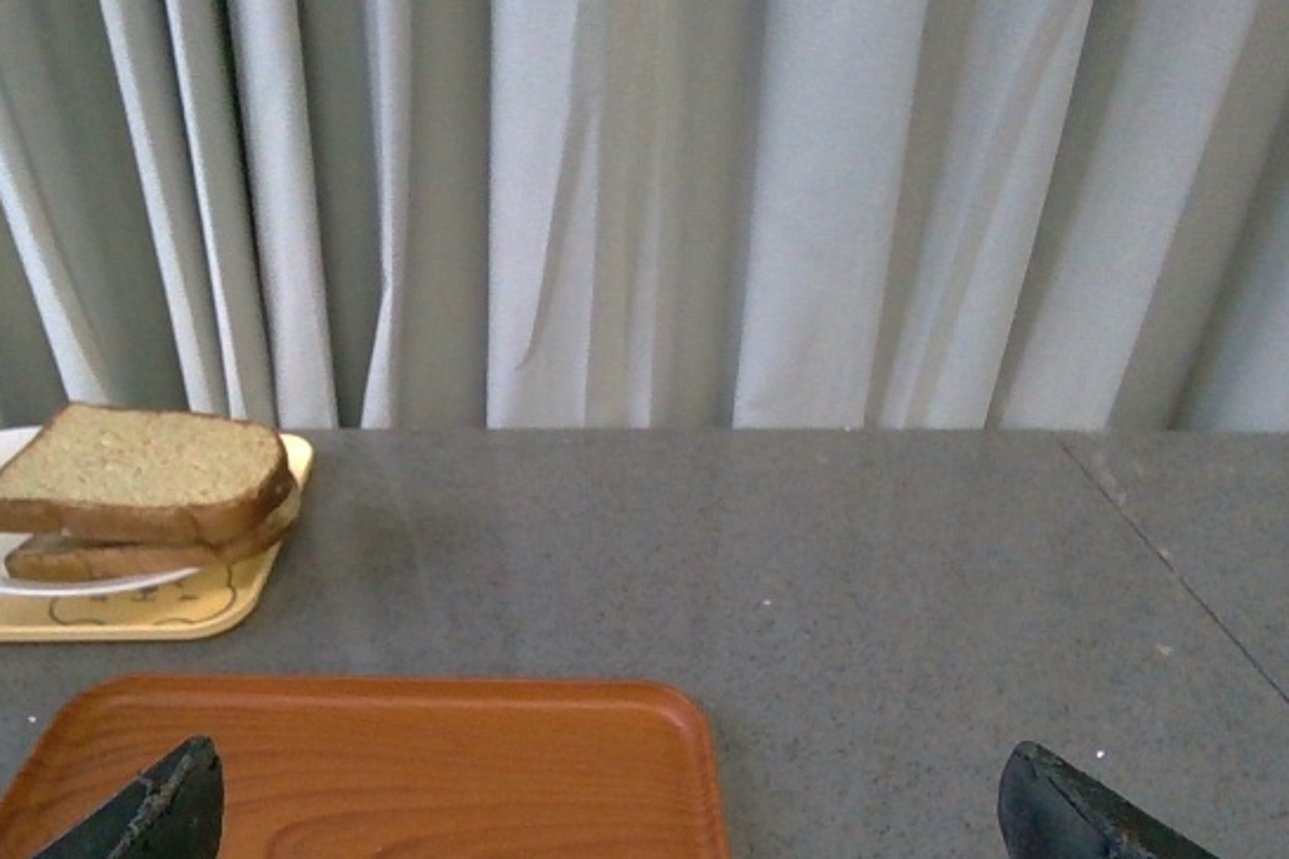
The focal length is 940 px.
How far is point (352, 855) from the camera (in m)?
0.384
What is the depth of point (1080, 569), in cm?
54.8
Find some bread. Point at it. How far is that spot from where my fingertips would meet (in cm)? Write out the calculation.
Where the fingertips would meet: at (608, 767), depth ≈ 10.0 cm
Bread: at (121, 475), depth ≈ 50.3 cm
Forward = object depth - fingertip depth = 50.3 - 10.0 = 40.3 cm
Right of the fingertips ≈ -23.0 cm
Down from the fingertips ≈ -6.6 cm
Total distance = √(forward² + right² + down²) = √(40.3² + (-23.0)² + (-6.6)²) = 46.9 cm
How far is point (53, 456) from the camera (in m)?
0.524
